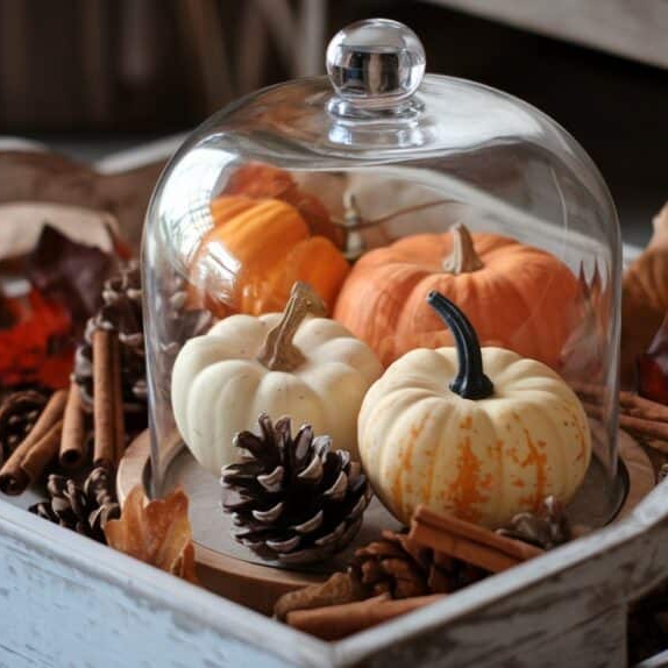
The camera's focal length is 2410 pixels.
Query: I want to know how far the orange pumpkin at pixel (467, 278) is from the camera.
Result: About 96.4 centimetres
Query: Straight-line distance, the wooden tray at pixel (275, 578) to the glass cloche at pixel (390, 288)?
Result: About 14.8 centimetres
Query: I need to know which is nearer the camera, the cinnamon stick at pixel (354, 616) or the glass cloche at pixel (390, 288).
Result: The cinnamon stick
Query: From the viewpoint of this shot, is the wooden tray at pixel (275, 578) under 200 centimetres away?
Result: Yes
